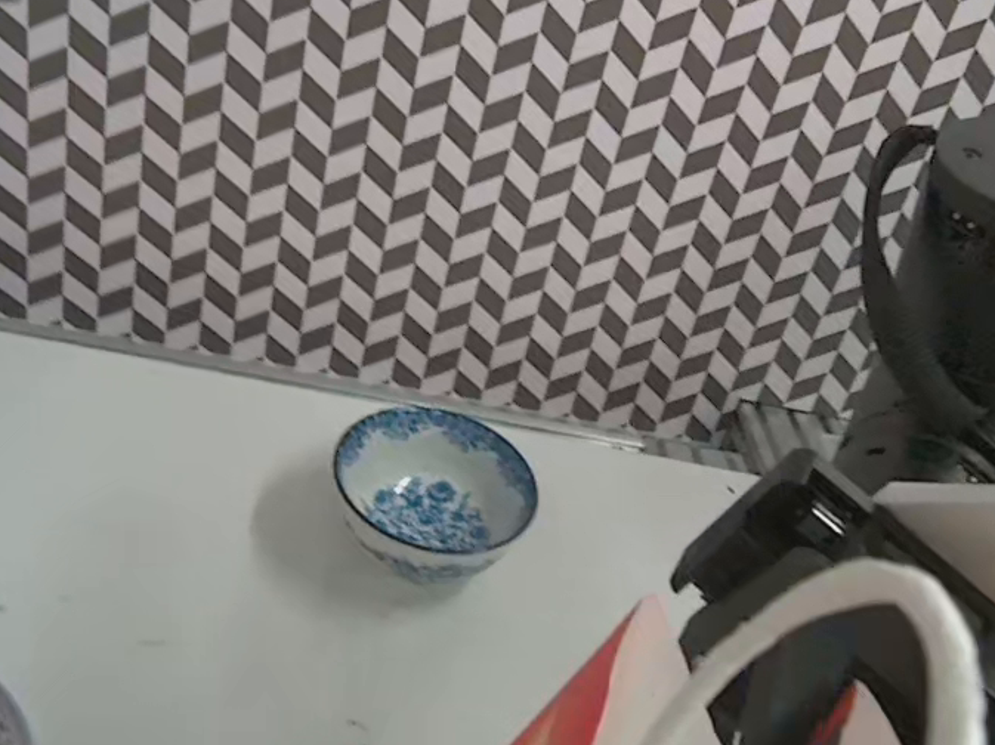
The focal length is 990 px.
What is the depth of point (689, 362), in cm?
80.1
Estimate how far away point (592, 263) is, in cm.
75.3
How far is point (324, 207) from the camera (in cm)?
71.9
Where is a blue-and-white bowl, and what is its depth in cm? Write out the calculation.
Pixel: (432, 473)
Edges: (351, 426), (505, 549)
Size in the image = √((505 − 351)² + (549 − 426)²) = 197 px
Real size ≈ 11.2 cm
Depth = focal length × real size / size in the image = 990 × 11.2 / 197 = 56.3 cm
